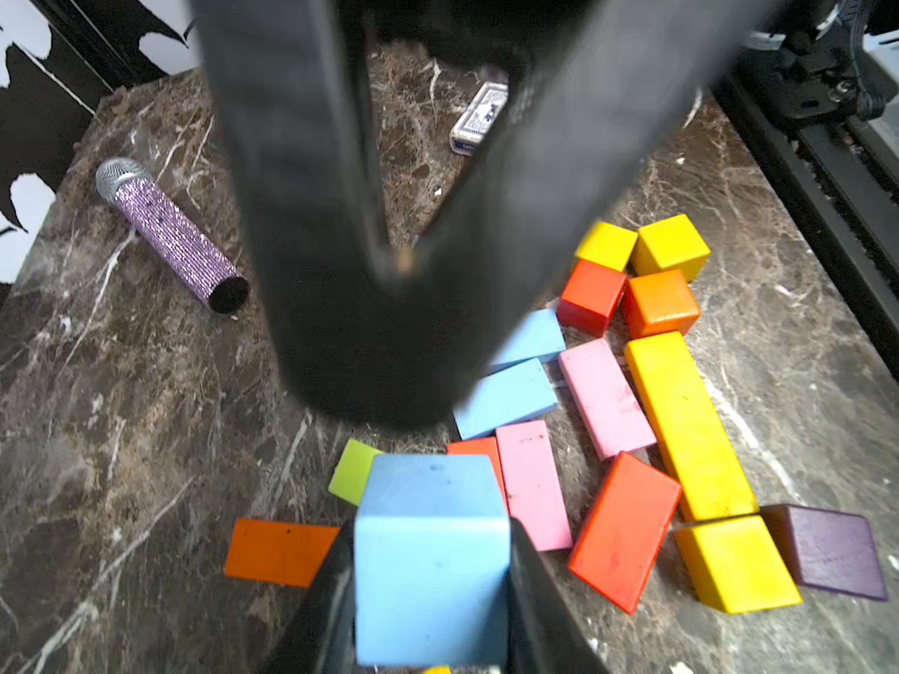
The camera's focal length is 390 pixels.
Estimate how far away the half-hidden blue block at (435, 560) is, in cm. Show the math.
Real span ≈ 3.0 cm
Edge pixels: (354, 560), (509, 560)
Span in pixels = 509 − 354 = 155 px
Distance = focal length × real span / span in pixels = 390 × 3.0 / 155 = 7.5 cm
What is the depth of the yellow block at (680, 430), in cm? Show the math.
Real span ≈ 3.2 cm
Edge pixels: (659, 439), (718, 417)
Span in pixels = √((718 − 659)² + (439 − 417)²) = 63 px
Distance = focal length × real span / span in pixels = 390 × 3.2 / 63 = 19.8 cm
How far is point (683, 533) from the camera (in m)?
0.18
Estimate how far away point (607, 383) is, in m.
0.23
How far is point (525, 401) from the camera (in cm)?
23.3
